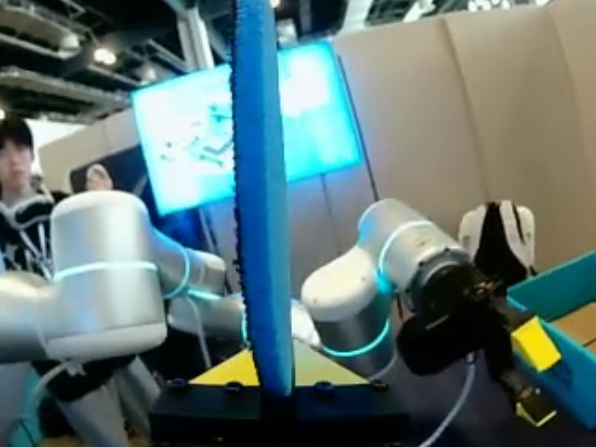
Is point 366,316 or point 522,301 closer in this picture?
point 366,316

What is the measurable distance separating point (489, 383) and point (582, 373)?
24.0 cm

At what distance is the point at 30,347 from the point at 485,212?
1958mm

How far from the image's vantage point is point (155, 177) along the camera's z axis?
184.3cm

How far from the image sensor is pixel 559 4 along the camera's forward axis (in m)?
1.698

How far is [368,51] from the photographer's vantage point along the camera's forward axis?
196.2 cm

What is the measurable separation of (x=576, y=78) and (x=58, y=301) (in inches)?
104.18

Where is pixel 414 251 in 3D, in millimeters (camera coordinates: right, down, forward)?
(135, 33, 438)

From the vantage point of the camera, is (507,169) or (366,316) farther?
(507,169)

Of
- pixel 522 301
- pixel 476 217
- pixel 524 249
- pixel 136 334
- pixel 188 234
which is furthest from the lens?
pixel 188 234

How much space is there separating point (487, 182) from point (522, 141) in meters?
0.336

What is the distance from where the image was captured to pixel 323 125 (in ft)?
6.196

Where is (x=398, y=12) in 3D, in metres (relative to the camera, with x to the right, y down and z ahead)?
(1.905, -3.886, 6.326)

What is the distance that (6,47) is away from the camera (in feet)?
14.481

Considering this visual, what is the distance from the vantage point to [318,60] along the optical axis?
5.952ft

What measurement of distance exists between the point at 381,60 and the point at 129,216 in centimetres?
190.4

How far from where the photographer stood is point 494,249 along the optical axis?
1.759 m

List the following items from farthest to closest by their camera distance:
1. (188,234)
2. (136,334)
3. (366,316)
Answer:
1. (188,234)
2. (366,316)
3. (136,334)

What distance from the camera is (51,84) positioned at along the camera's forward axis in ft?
16.873

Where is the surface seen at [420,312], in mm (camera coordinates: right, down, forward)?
(126, 92, 382)

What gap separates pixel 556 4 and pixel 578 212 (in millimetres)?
1304

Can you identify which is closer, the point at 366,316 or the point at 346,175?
the point at 366,316

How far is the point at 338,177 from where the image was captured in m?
2.054
